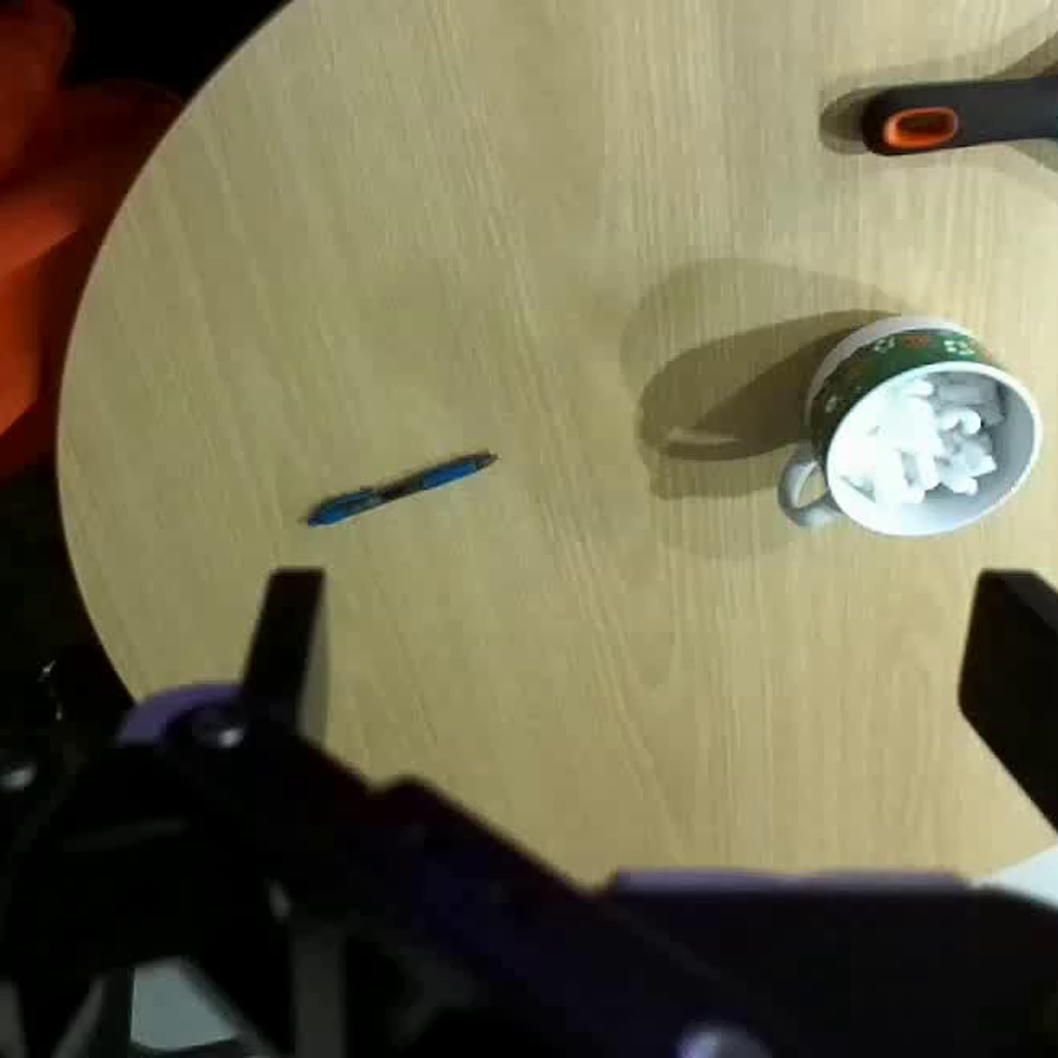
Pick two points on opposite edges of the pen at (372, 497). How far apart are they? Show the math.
True size ≈ 14.2 cm
Edges: (305, 519), (497, 457)
Size in pixels = √((497 - 305)² + (519 - 457)²) = 202 px
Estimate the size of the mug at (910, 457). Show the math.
True size ≈ 13.3 cm
Edges: (901, 537), (926, 320)
Size in pixels = √((926 - 901)² + (537 - 320)²) = 218 px
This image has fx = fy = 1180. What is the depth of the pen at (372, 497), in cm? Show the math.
Depth = focal length · true size / size in pixels = 1180 · 14.2 / 202 = 83.0 cm
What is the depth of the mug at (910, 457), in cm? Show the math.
Depth = focal length · true size / size in pixels = 1180 · 13.3 / 218 = 72.0 cm
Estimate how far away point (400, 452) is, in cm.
79.5
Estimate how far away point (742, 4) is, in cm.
62.4
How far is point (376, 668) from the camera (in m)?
0.92
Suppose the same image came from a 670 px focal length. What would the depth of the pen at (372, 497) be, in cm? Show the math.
Depth = focal length · true size / size in pixels = 670 · 14.2 / 202 = 47.1 cm
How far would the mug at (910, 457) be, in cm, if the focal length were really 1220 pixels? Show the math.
Depth = focal length · true size / size in pixels = 1220 · 13.3 / 218 = 74.4 cm
